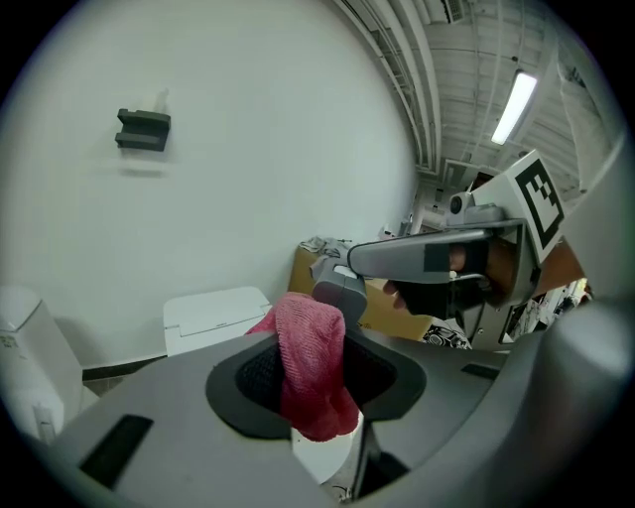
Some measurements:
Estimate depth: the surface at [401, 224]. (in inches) 118.5in
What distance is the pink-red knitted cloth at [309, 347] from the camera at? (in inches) 2.7in
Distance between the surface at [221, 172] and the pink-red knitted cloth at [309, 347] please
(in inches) 25.6in
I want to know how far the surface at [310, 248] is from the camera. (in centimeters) 93.4cm
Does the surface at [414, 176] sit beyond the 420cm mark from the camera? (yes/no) No
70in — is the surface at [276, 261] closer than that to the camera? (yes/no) Yes
